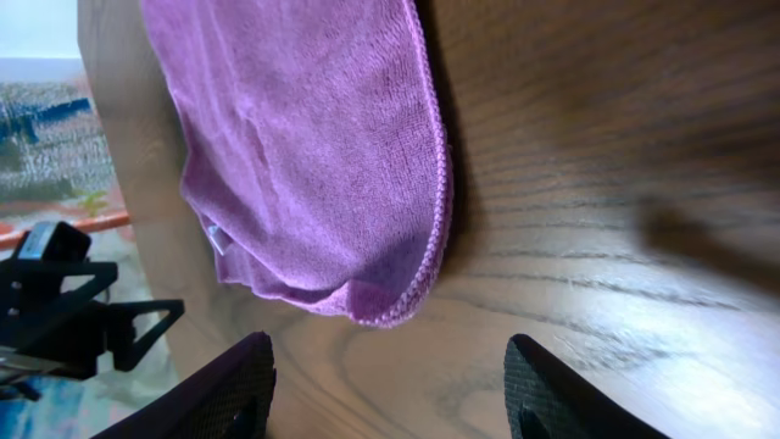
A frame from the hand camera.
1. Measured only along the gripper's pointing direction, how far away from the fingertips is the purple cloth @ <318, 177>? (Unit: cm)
13.4 cm
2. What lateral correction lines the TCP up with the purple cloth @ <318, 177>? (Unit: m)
left 0.038 m
